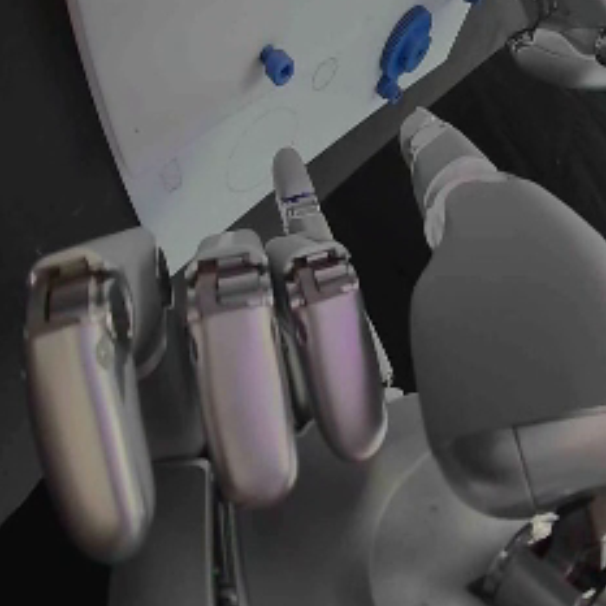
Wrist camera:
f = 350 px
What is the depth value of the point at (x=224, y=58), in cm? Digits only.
13.6
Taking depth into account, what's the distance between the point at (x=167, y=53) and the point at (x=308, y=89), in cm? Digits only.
12.7
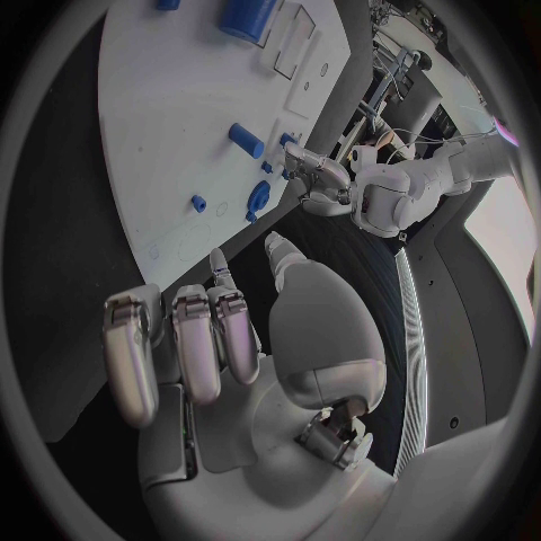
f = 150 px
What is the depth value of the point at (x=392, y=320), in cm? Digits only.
108.8
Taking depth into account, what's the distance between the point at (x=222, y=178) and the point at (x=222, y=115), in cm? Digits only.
6.9
